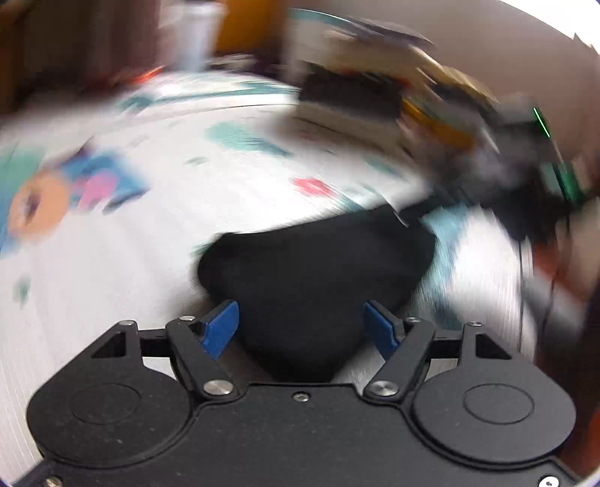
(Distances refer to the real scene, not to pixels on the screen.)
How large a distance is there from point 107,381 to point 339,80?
2.184 ft

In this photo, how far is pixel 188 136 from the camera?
1.473 ft

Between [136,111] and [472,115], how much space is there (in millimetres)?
818

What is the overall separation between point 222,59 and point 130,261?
59.42 inches

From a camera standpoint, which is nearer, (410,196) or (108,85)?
(410,196)

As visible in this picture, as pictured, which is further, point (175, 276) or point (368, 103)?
point (368, 103)

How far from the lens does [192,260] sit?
23.6 cm

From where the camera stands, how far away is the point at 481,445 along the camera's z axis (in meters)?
0.034

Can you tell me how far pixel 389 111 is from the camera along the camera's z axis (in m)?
0.573

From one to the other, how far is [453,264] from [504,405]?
0.332 m

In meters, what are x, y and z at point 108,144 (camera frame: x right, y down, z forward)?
(-0.325, -0.165, 0.370)

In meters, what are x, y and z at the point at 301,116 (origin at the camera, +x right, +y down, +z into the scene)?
(0.002, -0.323, 0.671)

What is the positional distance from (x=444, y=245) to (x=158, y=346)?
0.383 m

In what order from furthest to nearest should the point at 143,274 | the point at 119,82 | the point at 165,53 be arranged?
the point at 119,82 > the point at 165,53 > the point at 143,274

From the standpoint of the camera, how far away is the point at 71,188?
26.4 cm

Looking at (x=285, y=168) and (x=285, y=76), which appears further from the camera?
(x=285, y=76)

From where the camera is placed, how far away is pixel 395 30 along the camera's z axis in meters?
0.479

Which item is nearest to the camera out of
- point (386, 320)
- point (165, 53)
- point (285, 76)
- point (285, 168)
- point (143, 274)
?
point (386, 320)

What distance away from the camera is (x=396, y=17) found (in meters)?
1.190

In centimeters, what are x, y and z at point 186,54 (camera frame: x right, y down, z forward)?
(-53.1, -87.1, 100.8)

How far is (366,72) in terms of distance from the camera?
0.557 m

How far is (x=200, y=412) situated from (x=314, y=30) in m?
1.616

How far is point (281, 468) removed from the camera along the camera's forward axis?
3.7 cm
